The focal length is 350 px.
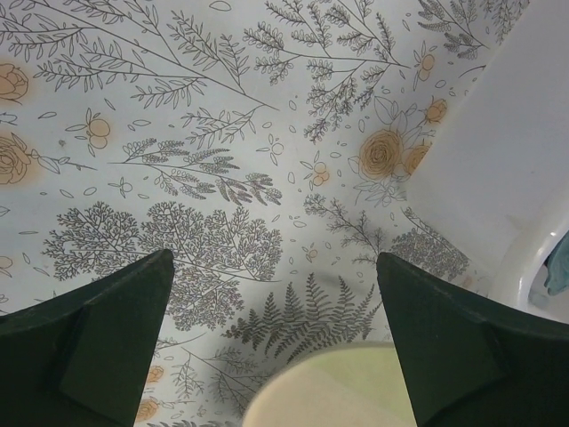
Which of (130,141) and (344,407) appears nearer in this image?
(130,141)

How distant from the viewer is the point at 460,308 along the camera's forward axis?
0.085 metres

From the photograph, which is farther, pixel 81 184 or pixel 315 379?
pixel 315 379

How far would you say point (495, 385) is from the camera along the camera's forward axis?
70 mm

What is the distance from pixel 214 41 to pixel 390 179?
0.167 metres

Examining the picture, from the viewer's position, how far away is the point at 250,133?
0.221 metres

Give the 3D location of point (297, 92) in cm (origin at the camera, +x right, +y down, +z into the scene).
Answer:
(1.3, -7.8, 22.1)

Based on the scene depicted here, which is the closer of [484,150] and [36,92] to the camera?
[36,92]

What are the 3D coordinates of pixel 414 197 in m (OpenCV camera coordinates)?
(0.107, -0.015, 0.272)

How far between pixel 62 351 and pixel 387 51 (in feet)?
0.790

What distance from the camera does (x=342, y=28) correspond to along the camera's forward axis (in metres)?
0.214

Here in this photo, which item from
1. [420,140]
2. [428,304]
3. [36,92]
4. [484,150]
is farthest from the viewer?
[420,140]

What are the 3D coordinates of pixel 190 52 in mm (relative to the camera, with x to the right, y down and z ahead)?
(-47, -89, 189)

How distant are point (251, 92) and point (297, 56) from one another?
0.036 metres

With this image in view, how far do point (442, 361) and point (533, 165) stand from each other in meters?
0.156

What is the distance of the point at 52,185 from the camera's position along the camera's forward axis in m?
0.192

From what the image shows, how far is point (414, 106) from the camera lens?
25.7cm

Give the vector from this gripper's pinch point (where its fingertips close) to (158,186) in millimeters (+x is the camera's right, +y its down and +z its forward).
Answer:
(-72, -37, 64)

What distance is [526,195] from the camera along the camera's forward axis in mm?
190

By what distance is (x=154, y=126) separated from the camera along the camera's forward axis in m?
0.198

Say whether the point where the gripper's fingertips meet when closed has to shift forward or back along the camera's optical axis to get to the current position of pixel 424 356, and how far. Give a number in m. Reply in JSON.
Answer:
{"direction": "back", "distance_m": 0.046}

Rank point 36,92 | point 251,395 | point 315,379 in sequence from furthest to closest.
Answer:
1. point 251,395
2. point 315,379
3. point 36,92

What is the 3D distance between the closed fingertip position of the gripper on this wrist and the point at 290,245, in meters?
0.121

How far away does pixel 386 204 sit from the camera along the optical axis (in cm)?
28.8

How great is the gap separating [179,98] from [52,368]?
0.525 feet

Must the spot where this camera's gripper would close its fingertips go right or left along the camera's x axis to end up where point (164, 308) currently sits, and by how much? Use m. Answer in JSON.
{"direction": "left", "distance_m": 0.045}
